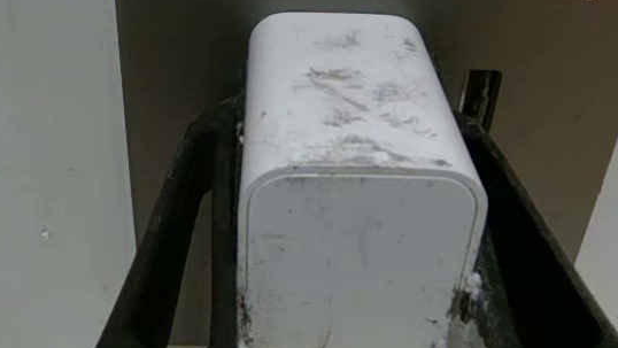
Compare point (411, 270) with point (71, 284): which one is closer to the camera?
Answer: point (411, 270)
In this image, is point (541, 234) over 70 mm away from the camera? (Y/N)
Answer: Y
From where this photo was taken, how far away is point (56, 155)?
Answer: about 142 mm
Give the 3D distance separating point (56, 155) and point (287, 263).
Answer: about 64 mm
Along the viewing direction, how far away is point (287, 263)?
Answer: about 99 mm
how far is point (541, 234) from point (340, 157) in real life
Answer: about 28 mm
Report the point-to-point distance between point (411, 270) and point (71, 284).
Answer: about 88 mm
